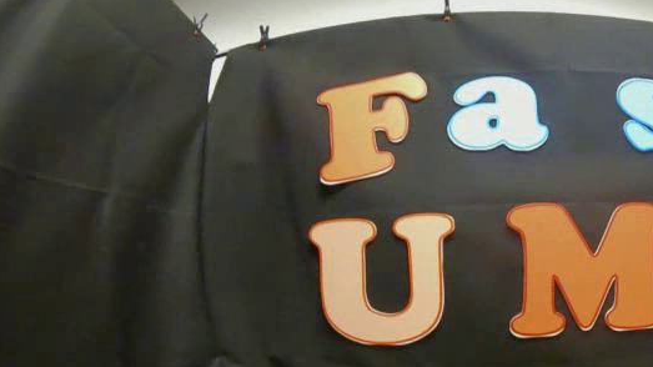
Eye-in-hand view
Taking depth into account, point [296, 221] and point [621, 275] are 673 millimeters apart.
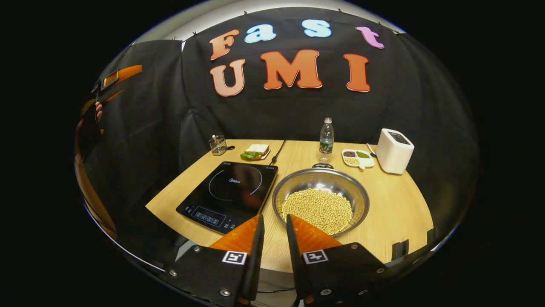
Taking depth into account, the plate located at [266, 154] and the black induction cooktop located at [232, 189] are 328 millimeters apart.
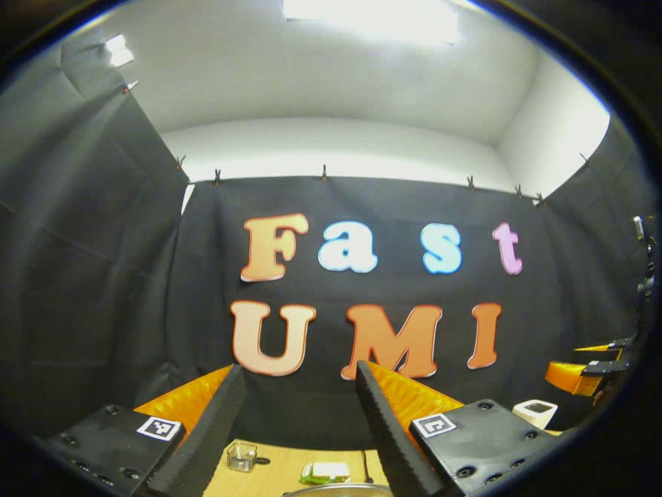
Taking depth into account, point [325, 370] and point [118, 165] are 1133 millimeters apart.
